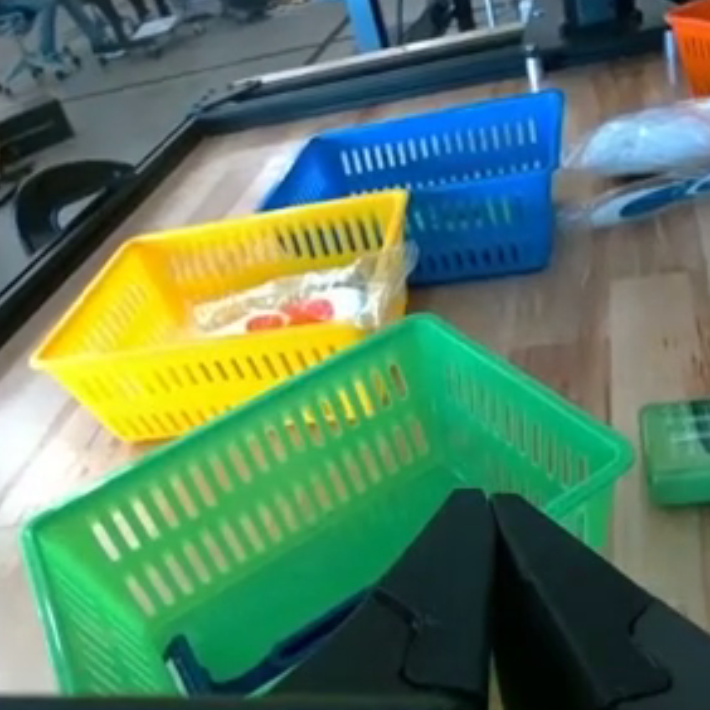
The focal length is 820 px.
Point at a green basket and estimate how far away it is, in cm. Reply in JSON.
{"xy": [258, 522], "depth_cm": 28.9}
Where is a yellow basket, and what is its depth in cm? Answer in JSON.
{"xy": [157, 381], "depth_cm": 35.1}
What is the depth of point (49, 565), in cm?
24.8
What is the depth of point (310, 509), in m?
0.297
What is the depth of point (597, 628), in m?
0.068
